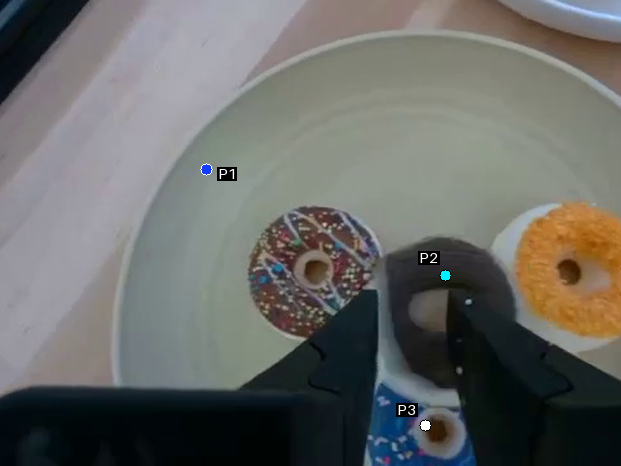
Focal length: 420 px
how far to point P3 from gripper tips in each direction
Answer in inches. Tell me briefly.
Approximately 0.3 inches right, 1.5 inches down and 0.1 inches back.
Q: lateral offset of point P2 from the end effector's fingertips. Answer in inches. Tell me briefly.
Close to 0.5 inches right.
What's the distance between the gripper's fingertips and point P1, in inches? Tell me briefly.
That's about 3.6 inches.
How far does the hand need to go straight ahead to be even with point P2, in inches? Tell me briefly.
About 0.4 inches.
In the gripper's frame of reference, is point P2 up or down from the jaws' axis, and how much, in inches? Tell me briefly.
0.2 inches up in the tool frame.
